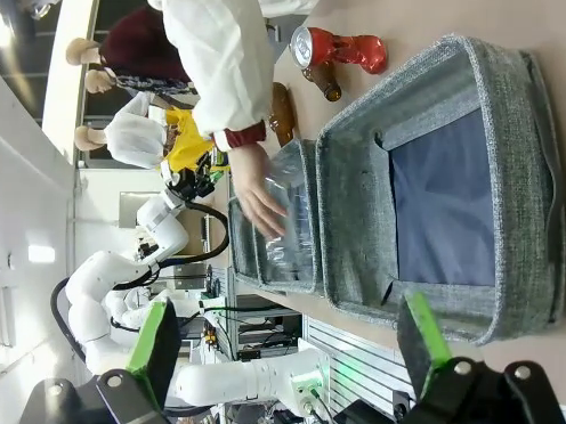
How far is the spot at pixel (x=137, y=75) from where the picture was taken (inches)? approximately 80.0 in
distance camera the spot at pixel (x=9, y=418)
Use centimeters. approximately 244.9 cm
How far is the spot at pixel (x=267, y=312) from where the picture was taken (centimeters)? approximately 252.9 cm
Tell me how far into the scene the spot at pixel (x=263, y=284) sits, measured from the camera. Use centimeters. approximately 78.2 cm
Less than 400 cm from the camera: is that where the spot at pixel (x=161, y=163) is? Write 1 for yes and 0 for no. 1
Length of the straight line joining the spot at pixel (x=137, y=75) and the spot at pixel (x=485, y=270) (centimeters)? approximately 209.3 cm
